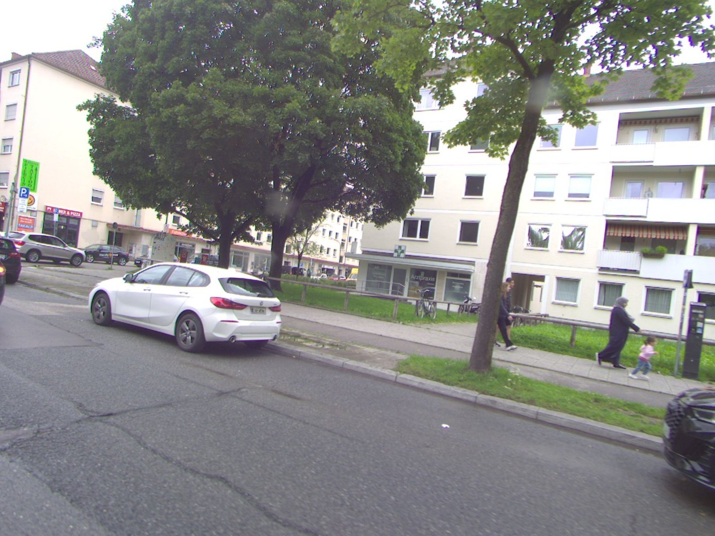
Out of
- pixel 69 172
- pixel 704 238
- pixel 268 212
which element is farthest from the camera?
pixel 69 172

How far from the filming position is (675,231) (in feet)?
78.6

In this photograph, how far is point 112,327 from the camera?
28.5 feet

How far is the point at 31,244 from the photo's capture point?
2454 centimetres

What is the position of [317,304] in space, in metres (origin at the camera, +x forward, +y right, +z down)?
(16.49, -1.51, 1.32)

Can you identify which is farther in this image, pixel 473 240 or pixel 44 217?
pixel 44 217

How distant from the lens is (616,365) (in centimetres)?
1040

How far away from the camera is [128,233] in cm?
4335

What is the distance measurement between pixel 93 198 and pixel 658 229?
43.8 metres

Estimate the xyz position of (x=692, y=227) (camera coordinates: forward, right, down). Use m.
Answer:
(23.16, 17.35, -2.03)

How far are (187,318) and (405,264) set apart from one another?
79.6 feet

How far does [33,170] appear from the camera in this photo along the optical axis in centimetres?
3565

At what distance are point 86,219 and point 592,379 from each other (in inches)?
1691

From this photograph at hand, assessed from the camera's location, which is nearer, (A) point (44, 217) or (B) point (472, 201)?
(B) point (472, 201)

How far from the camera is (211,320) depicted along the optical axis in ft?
23.4

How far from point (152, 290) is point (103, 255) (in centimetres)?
2981

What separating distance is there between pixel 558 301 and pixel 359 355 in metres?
21.1

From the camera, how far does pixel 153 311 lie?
7.88 meters

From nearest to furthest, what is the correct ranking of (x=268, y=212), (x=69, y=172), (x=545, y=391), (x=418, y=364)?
(x=545, y=391)
(x=418, y=364)
(x=268, y=212)
(x=69, y=172)

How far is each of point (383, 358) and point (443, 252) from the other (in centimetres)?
2169

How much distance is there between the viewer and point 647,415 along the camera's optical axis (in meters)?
6.80

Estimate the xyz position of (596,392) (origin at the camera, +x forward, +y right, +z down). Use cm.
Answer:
(767, 415, 208)

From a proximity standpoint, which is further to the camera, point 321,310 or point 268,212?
point 268,212
